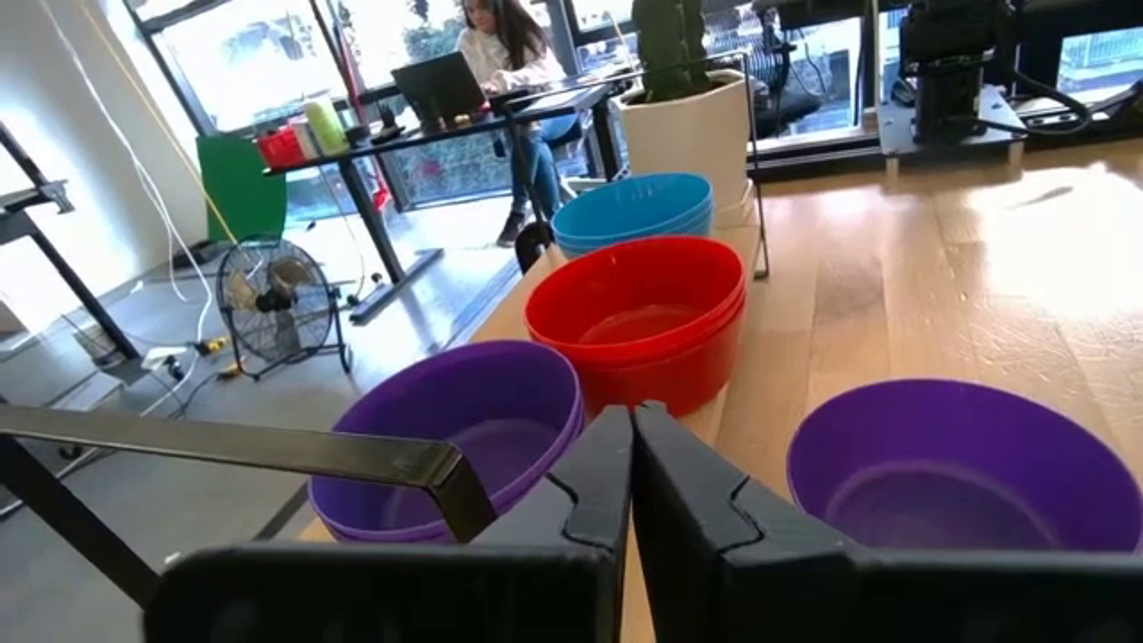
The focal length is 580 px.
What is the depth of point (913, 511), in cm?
27.5
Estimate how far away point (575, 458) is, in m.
0.078
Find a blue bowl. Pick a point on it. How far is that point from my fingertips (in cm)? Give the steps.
Where the fingertips would meet: pixel (630, 428), depth ≈ 11.0 cm
Blue bowl: pixel (640, 206), depth ≈ 46.8 cm
Forward = object depth - fingertip depth = 46.8 - 11.0 = 35.8 cm
Right of the fingertips ≈ 4.1 cm
Down from the fingertips ≈ -11.7 cm
Distance = sqrt(forward^2 + right^2 + down^2) = sqrt(35.8^2 + 4.1^2 + (-11.7)^2) = 37.9 cm
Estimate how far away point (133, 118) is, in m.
3.808
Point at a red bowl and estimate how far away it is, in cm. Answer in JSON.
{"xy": [640, 297], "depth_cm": 37.1}
